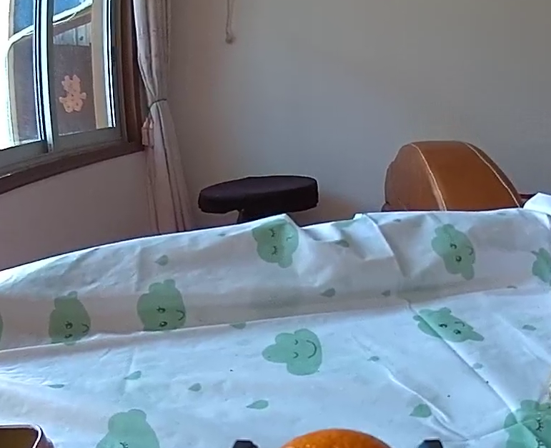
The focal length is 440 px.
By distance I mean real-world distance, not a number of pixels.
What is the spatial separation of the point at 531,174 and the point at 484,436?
2502 millimetres

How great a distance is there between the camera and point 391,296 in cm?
37.9

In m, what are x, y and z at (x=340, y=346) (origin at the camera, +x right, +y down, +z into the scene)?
(0.048, 0.090, 0.310)

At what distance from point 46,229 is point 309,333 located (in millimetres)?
1515

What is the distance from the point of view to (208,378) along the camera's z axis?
28.4 centimetres

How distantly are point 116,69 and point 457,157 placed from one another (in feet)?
5.65

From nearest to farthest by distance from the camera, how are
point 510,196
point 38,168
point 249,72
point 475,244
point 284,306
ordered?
point 284,306
point 475,244
point 510,196
point 38,168
point 249,72

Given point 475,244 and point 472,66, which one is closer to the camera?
point 475,244

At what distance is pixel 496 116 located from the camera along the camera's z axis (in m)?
2.22

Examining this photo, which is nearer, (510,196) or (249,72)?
(510,196)

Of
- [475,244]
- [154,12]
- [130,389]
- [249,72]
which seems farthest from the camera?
[249,72]

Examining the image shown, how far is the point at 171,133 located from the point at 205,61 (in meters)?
0.50

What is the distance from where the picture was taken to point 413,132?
7.687 ft

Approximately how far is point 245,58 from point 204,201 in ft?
3.02

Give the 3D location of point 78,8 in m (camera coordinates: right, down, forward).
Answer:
(-1.008, -1.159, 1.884)

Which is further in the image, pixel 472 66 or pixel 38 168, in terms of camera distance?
pixel 472 66

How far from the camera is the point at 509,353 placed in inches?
10.96

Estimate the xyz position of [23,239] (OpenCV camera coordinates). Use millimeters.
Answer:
(-914, -2, 1405)

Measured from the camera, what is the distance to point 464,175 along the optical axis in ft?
4.21

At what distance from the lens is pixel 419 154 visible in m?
1.45

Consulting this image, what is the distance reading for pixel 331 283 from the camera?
1.245 feet

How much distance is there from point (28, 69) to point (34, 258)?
31.96 inches

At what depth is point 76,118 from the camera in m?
1.95
